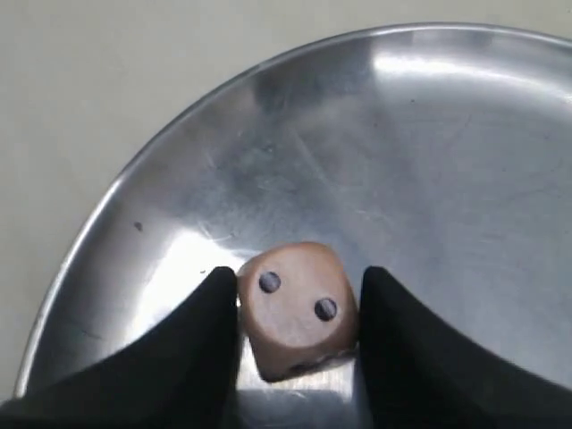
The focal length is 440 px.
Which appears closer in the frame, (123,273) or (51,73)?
(123,273)

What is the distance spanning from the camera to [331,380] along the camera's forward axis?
123 mm

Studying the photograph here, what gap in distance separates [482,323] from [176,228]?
100mm

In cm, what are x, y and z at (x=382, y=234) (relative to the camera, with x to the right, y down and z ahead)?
(3.2, 1.2, 14.5)

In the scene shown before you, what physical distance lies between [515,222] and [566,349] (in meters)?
0.041

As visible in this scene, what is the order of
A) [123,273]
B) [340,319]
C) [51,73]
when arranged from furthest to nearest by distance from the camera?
1. [51,73]
2. [123,273]
3. [340,319]

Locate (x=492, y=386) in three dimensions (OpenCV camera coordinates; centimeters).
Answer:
(2.9, 2.6, 6.2)

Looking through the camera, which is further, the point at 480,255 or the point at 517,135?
the point at 517,135

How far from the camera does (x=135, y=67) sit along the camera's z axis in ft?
0.610

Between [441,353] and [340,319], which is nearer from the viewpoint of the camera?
[441,353]

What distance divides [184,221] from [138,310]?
30 mm

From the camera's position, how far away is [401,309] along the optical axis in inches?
3.55

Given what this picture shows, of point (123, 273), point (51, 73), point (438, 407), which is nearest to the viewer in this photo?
point (438, 407)

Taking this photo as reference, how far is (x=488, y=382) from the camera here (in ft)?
0.208

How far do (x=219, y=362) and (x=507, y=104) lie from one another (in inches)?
5.60

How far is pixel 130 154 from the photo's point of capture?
6.41 inches

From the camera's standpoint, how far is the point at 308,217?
14.7cm

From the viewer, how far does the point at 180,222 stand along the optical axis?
0.468ft

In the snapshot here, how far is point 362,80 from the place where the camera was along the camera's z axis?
0.555 feet

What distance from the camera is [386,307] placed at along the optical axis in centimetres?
9.2

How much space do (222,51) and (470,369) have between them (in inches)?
6.32

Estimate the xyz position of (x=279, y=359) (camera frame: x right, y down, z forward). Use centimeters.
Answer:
(-0.1, 3.7, 10.1)

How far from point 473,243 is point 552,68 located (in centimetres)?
8.1
